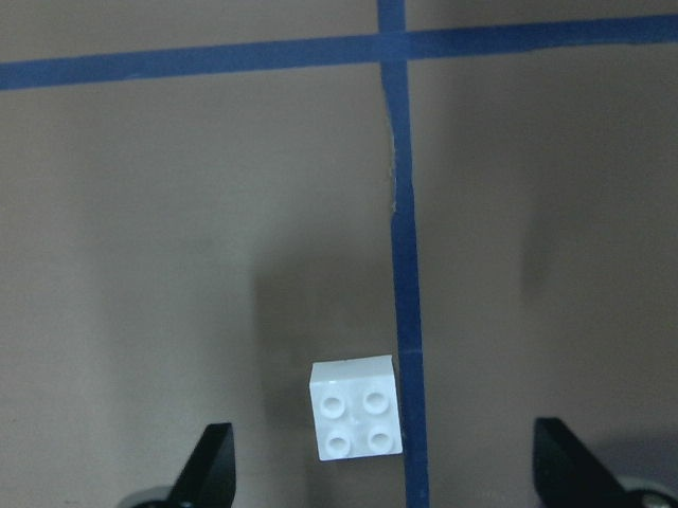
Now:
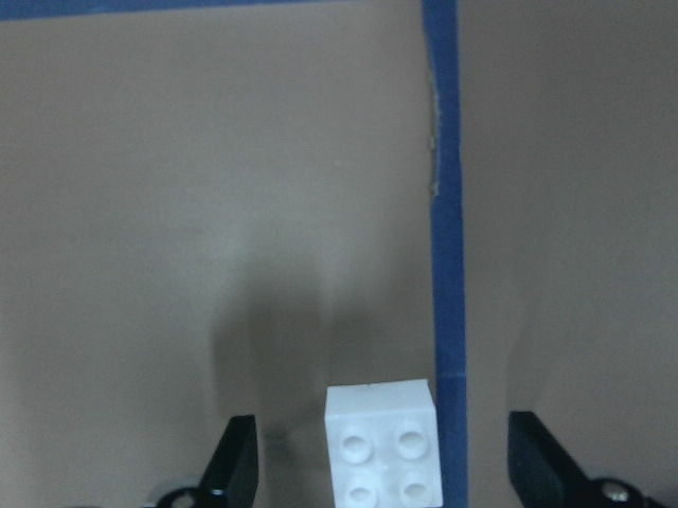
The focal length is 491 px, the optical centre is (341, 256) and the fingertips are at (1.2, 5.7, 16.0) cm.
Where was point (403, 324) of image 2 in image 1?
[371, 311]
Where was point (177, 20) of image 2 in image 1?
[193, 83]
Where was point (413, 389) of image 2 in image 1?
[379, 362]
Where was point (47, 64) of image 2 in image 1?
[95, 116]
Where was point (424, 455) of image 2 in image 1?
[386, 411]
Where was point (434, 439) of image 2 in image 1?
[394, 399]
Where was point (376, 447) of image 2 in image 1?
[349, 406]
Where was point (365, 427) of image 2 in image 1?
[340, 391]
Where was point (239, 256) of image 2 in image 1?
[242, 261]
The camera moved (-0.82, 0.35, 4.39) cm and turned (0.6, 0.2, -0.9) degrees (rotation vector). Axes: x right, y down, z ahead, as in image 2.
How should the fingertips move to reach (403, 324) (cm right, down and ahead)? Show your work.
Same point in image 1: (371, 311)
Lens distortion: small
Without the rotation = (371, 311) rotated by (-0.6, -0.2, 0.9) degrees = (368, 317)
Disparity in x = 368 - 403 = -35 px
Pixels from centre = 368 - 341 = 27 px
Depth = (focal length * move right - pixels from centre * move ahead) / disparity = (491 * (-0.82) - 27 * 4.39) / (-35) = (-402.62 - 118.53) / (-35) = -521.15 / (-35) = 14.9 cm
Right of the camera = (x - centre x) * depth / focal length = (403 - 341) * 14.9 / 491 = 1.9 cm
Down from the camera = (y - centre y) * depth / focal length = (324 - 256) * 14.9 / 491 = 2.1 cm
From the fingertips = (right, down, depth) - fingertips = (1.9, 2.1, 14.9) - (1.2, 5.7, 16.0) = (0.7, -3.6, -1.1) cm
Is that point where the fingertips would close? no
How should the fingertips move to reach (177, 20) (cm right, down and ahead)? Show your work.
Same point in image 1: (193, 83)
Lens distortion: small
Without the rotation = (193, 83) rotated by (-0.6, -0.2, 0.9) degrees = (194, 86)
Disparity in y = 86 - 20 = 66 px
Pixels from centre = 86 - 256 = -170 px
Depth = (focal length * move down - pixels from centre * move ahead) / disparity = (491 * 0.35 - (-170) * 4.39) / 66 = (171.85 - (-746.3)) / 66 = 918.15 / 66 = 13.9 cm
Right of the camera = (x - centre x) * depth / focal length = (177 - 341) * 13.9 / 491 = -4.6 cm
Down from the camera = (y - centre y) * depth / focal length = (20 - 256) * 13.9 / 491 = -6.7 cm
From the fingertips = (right, down, depth) - fingertips = (-4.6, -6.7, 13.9) - (1.2, 5.7, 16.0) = (-5.8, -12.4, -2.1) cm
Is that point where the fingertips would close? no
